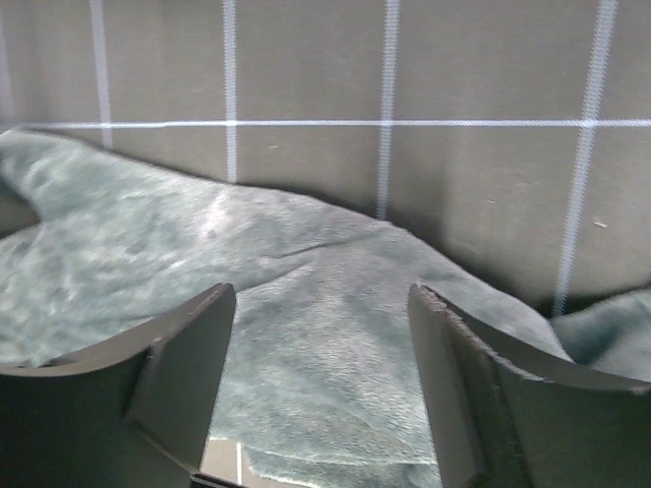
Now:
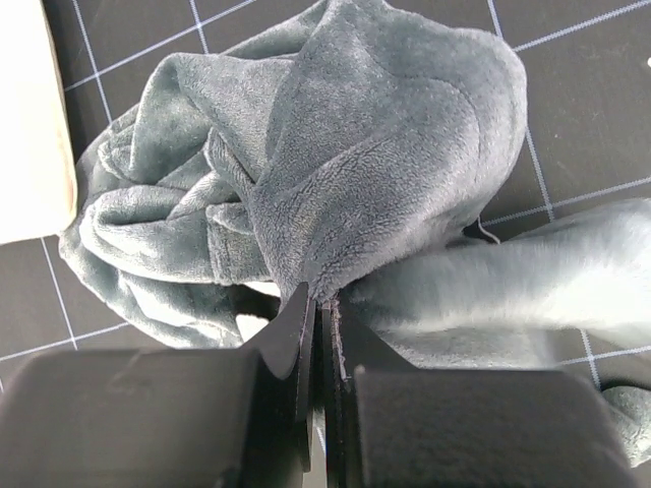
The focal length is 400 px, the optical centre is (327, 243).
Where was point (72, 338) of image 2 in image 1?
[106, 124]
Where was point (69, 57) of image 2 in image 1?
out of view
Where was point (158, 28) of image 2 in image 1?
out of view
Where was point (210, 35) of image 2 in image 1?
out of view
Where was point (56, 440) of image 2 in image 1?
on the gripper
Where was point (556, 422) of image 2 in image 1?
on the gripper
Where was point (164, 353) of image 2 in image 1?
on the gripper
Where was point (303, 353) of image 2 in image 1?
on the gripper
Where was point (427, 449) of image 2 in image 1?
on the gripper
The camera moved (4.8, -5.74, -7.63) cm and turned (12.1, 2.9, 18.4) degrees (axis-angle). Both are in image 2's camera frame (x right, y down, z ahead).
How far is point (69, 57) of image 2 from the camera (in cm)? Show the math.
Same point in image 1: out of view, so can't triangulate
Depth ≈ 34.6 cm
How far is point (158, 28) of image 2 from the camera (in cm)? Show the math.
Same point in image 1: out of view, so can't triangulate
Depth ≈ 32.5 cm
